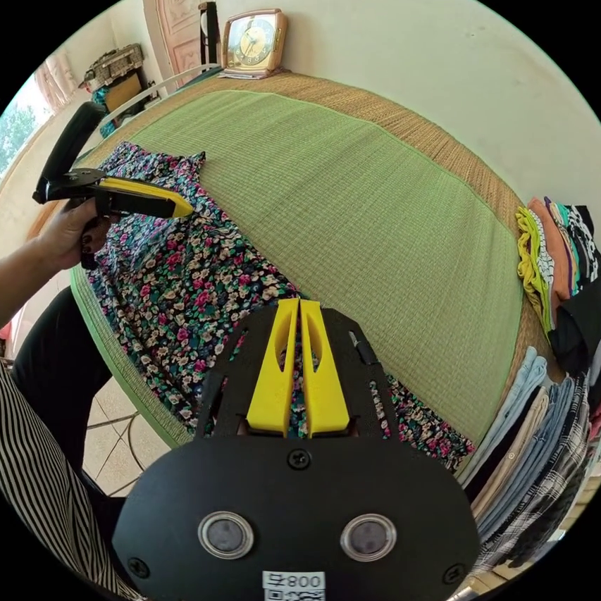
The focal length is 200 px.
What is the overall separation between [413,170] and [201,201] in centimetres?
43.3

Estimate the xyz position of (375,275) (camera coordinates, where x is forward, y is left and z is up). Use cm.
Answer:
(26.9, -10.6, 3.7)

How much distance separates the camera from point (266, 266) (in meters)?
0.246

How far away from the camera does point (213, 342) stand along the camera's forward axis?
8.74 inches

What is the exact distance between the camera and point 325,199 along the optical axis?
0.996ft

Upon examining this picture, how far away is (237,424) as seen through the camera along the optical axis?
5.6 centimetres

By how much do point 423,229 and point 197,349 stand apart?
1.307 ft

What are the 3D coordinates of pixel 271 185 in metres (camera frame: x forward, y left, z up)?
(0.309, 0.050, 0.199)

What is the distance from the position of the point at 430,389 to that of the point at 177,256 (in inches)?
15.95

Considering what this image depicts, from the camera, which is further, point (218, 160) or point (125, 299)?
point (218, 160)

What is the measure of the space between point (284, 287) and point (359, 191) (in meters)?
0.229

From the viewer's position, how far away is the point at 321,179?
316 mm

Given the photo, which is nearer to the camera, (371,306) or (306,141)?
(371,306)

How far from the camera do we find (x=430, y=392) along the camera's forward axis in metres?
0.224

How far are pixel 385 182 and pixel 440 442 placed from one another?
0.450 metres

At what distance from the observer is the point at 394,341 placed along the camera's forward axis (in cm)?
24.3

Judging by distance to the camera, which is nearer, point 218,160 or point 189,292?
point 189,292

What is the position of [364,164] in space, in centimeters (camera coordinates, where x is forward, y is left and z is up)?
(33.5, -12.9, 27.6)

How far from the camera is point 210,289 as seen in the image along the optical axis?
238 millimetres

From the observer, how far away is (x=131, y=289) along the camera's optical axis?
8.81 inches

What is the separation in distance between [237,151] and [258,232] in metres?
0.232
